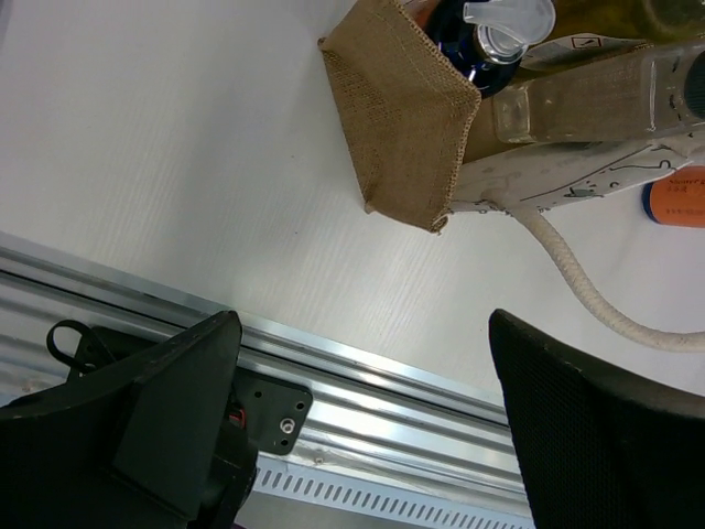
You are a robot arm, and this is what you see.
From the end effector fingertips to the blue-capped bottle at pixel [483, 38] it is 142 mm.
